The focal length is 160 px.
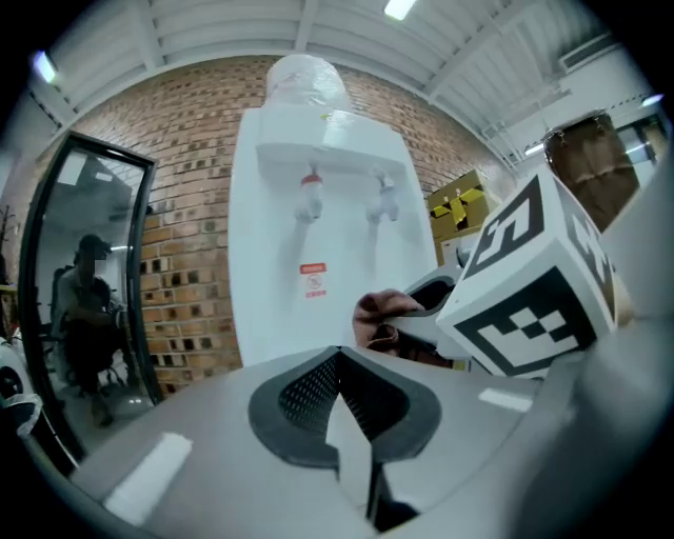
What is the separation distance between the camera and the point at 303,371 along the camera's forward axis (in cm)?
7.1

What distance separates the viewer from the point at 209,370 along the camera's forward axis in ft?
1.414

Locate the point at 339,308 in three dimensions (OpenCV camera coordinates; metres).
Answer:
(0.005, 0.053, 0.205)

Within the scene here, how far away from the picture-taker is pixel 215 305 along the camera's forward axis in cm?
47.2

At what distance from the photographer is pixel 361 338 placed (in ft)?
0.548

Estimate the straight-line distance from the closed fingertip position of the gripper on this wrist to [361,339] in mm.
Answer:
66

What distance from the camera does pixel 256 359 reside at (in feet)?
0.463

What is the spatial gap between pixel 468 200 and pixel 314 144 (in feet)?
2.210

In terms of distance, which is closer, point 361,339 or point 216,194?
point 361,339

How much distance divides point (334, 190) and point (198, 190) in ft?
2.062

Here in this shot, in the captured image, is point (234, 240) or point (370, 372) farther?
point (234, 240)

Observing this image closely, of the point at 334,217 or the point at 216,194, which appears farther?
the point at 216,194

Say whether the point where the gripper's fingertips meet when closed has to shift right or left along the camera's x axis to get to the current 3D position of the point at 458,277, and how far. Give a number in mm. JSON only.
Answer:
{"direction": "right", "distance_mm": 102}

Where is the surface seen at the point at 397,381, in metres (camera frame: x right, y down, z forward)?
(0.028, 0.051, 0.060)

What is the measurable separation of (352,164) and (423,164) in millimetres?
1042

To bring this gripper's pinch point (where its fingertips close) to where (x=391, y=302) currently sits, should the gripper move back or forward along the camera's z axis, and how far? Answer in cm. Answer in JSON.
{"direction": "forward", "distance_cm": 5.6}

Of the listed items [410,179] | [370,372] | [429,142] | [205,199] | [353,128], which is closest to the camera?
[370,372]

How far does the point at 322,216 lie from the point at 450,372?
21.1cm

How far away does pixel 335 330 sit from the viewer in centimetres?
19.9

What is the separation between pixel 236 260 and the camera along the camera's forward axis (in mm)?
147

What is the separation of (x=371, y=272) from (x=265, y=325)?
0.507 ft

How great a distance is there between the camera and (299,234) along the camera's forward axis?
0.199 meters

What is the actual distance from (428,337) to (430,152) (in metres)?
1.440

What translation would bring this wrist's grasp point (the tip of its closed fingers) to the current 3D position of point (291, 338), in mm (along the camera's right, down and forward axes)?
(-62, 31, 69)

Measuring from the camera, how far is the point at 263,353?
147 millimetres

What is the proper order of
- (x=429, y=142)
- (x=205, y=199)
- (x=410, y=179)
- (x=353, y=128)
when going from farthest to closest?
(x=429, y=142), (x=205, y=199), (x=410, y=179), (x=353, y=128)

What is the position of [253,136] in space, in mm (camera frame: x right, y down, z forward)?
(-108, -174, 158)
